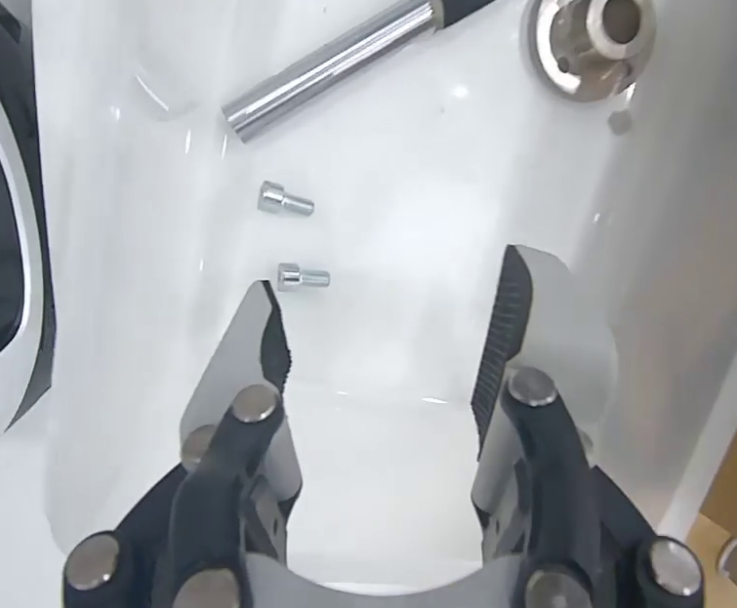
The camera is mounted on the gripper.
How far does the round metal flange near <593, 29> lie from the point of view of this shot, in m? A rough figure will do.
0.17 m
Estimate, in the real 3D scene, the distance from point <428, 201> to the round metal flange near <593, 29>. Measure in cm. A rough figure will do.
10 cm
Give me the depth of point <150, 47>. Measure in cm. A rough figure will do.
18 cm
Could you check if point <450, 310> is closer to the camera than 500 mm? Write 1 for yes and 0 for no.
1
